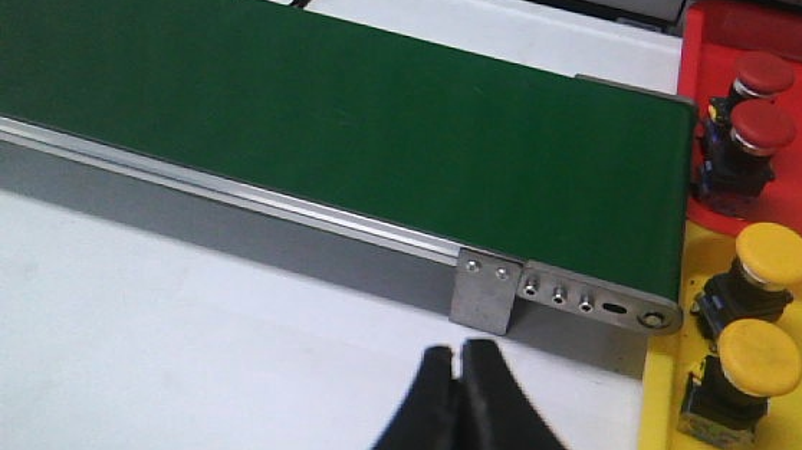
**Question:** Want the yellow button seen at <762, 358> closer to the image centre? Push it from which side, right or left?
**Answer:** Right

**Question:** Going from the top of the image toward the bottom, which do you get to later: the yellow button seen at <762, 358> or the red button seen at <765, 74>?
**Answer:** The yellow button

